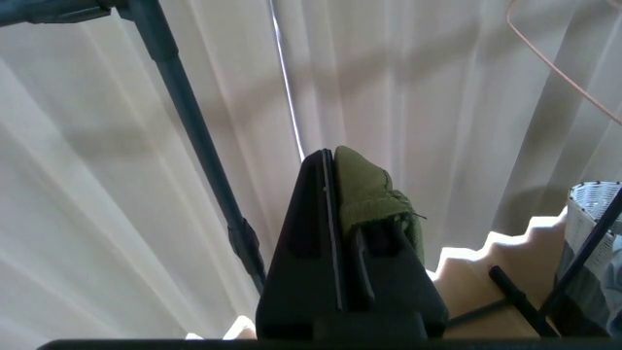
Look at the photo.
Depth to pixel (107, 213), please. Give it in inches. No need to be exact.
approximately 26in
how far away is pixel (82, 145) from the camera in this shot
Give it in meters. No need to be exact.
approximately 0.55m
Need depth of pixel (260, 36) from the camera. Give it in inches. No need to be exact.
approximately 20in
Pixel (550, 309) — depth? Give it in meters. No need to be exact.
approximately 0.90m
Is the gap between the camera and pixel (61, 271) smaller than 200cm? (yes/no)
yes
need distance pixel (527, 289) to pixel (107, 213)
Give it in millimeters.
approximately 1257mm
